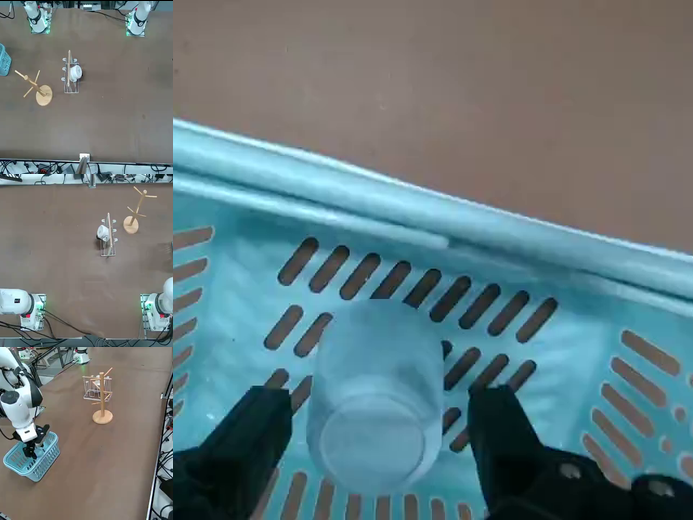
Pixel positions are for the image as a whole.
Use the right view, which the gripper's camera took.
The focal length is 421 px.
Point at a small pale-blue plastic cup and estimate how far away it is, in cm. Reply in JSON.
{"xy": [375, 401], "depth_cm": 16.6}
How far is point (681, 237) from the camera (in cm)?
25.0
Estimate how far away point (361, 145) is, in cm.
23.3
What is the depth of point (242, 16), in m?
0.218
